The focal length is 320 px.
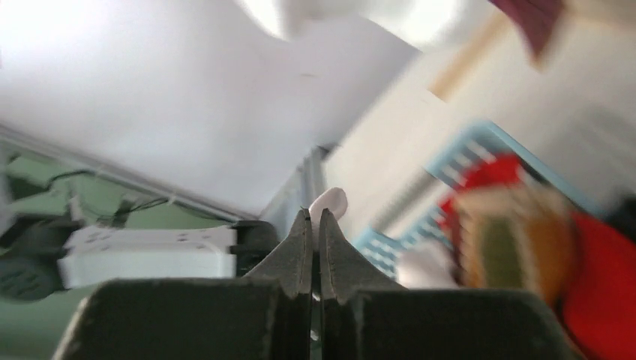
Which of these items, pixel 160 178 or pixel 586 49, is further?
pixel 160 178

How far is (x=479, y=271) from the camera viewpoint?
0.679 ft

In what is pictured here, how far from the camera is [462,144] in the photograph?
0.274 meters

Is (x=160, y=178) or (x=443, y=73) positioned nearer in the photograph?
(x=443, y=73)

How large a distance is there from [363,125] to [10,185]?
72.1 centimetres

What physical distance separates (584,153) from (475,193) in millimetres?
102

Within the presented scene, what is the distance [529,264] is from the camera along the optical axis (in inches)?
6.91

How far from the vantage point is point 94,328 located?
31 mm

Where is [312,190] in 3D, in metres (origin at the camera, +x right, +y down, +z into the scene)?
(-0.017, 0.021, 0.647)

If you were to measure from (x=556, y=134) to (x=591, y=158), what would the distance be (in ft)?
0.128

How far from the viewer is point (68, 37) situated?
529 millimetres

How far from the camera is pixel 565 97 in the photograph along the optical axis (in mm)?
298

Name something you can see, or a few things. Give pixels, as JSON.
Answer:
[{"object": "white sock", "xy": [330, 202]}]

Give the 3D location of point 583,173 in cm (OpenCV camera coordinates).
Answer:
(21.3, -0.5, 26.0)

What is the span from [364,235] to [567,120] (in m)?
0.213

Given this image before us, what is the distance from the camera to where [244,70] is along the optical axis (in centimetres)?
59.1

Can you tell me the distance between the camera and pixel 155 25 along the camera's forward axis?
0.529 meters
